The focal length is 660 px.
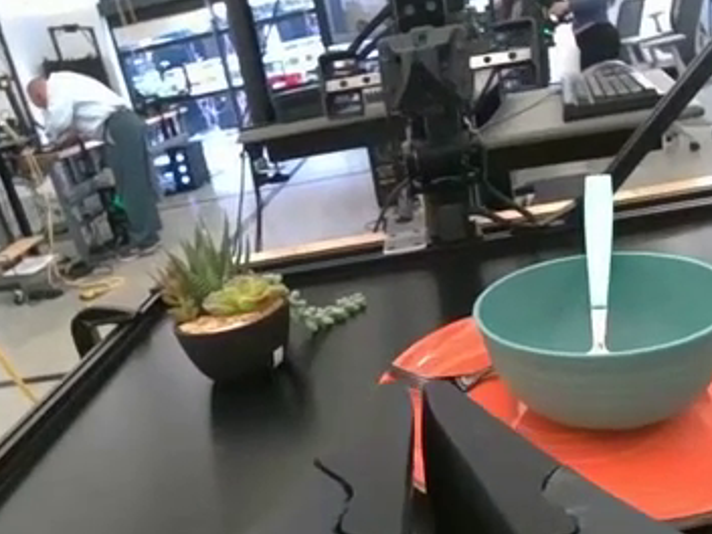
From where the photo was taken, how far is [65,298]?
4125 mm

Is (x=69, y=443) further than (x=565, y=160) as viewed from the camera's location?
No

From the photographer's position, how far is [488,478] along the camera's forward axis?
0.07 meters

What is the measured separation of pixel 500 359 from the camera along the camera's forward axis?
36.0 cm

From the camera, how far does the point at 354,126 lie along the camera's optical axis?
1.17 metres

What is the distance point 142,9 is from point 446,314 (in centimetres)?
505.0

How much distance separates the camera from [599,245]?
444mm

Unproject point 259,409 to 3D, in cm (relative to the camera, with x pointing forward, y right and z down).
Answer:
(51.1, -7.6, 11.3)

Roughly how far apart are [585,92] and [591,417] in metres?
0.96

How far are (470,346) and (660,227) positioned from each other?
0.34 m

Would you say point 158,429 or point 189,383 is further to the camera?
point 189,383

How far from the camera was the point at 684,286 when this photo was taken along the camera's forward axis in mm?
403

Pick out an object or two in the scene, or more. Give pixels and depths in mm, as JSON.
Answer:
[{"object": "teal bowl", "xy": [609, 369], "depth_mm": 321}, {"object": "spoon", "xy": [595, 263], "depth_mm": 440}]

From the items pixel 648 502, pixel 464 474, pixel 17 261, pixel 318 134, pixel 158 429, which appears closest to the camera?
pixel 464 474

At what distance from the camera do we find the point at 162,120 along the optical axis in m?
5.08

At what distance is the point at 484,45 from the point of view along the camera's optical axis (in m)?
0.59

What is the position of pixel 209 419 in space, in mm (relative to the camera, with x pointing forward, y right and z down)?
(509, -115, 120)

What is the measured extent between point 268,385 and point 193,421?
0.07 meters
